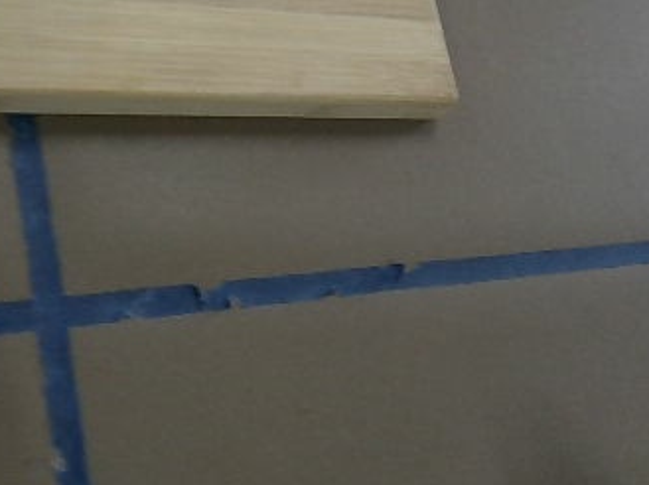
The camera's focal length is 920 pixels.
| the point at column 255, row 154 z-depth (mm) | 335 |
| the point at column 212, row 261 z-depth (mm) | 315 |
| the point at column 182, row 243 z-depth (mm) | 313 |
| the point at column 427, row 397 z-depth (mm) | 338 |
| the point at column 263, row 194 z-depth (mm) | 331 |
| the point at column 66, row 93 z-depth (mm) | 294 |
